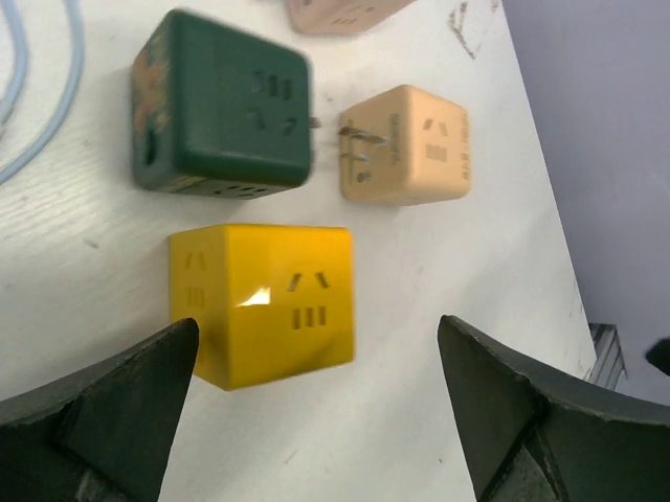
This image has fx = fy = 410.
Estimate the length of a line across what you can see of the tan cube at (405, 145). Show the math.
True span ≈ 7.5 cm
Edges: (340, 145), (468, 145)
Span in the image = 468 − 340 = 128 px
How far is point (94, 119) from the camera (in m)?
0.16
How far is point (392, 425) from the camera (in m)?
0.27
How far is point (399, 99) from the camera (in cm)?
21.3
